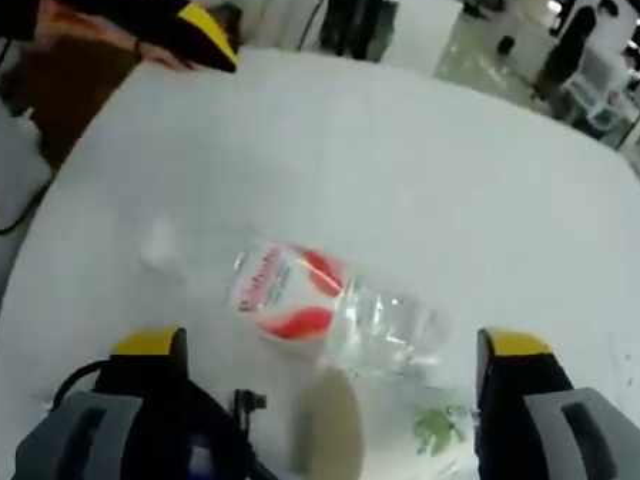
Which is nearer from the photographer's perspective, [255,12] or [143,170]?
[143,170]

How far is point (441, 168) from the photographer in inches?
11.47

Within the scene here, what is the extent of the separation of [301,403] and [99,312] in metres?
0.14

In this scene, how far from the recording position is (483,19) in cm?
338.0

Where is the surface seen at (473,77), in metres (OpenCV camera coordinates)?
(1.553, -1.588, 2.426)

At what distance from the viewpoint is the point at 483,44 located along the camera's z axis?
10.919 feet

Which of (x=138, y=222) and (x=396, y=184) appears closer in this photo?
(x=138, y=222)

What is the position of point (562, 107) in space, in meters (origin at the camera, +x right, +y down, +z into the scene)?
(2.341, -1.185, 2.002)

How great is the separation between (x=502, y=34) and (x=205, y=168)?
5.05 meters

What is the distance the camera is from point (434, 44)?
4.876 ft

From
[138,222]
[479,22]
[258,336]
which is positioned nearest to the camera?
[258,336]

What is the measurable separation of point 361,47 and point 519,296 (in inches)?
26.20

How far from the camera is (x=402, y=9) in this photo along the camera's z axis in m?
1.32

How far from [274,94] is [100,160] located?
202 millimetres

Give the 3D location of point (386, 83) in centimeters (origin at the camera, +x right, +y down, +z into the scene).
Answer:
(9.4, -21.8, 37.7)

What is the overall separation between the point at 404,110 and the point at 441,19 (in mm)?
1619

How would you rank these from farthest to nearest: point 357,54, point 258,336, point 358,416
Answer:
1. point 357,54
2. point 258,336
3. point 358,416

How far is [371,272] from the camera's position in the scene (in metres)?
0.21

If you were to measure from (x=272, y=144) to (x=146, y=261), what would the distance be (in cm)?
15.3

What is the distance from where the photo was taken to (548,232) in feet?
0.89

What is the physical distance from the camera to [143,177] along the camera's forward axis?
22.0cm

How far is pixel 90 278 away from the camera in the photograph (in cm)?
16.7

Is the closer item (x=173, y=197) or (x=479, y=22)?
(x=173, y=197)
